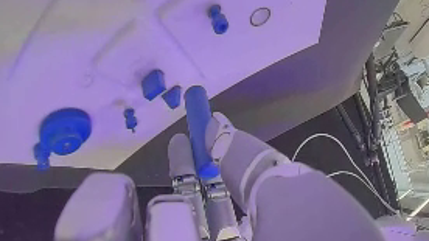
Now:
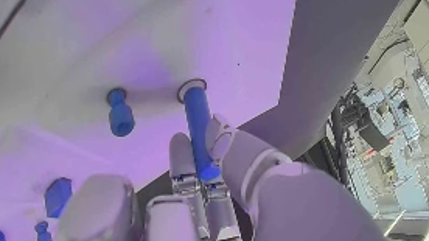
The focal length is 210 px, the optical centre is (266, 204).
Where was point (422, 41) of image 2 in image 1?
out of view
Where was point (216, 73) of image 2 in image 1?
[277, 7]
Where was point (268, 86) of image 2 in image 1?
[311, 24]
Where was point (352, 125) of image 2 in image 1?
[390, 92]
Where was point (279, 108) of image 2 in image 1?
[318, 46]
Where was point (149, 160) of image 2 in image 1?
[218, 72]
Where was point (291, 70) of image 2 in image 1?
[329, 14]
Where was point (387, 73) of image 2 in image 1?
out of view
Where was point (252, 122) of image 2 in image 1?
[297, 55]
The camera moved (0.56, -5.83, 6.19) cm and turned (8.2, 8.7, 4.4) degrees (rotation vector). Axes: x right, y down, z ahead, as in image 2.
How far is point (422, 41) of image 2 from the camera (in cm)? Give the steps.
In image 1: out of view, so can't triangulate
Depth by eye: about 149.1 cm
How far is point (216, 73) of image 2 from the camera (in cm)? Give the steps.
In image 1: (277, 7)
Lens distortion: too large to triangulate
Depth by eye: about 13.7 cm
